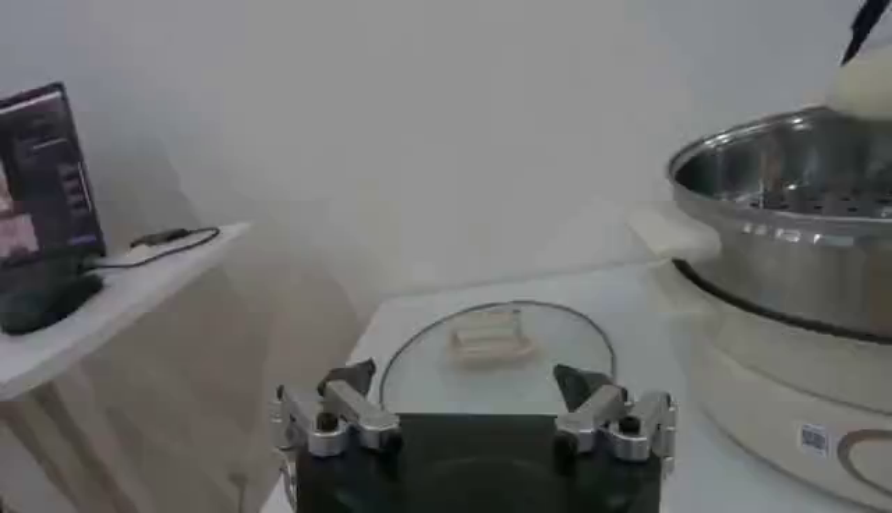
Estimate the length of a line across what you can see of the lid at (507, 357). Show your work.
True size ≈ 28.8 cm
Endpoints: (395, 357), (613, 357)
Size in pixels = 613 − 395 = 218 px
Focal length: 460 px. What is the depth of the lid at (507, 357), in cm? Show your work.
Distance from the camera = focal length × true size / size in pixels = 460 × 28.8 / 218 = 60.8 cm
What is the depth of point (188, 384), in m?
1.068
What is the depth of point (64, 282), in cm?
51.6
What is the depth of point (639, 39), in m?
0.590
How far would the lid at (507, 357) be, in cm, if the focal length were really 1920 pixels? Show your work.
Distance from the camera = focal length × true size / size in pixels = 1920 × 28.8 / 218 = 253.7 cm
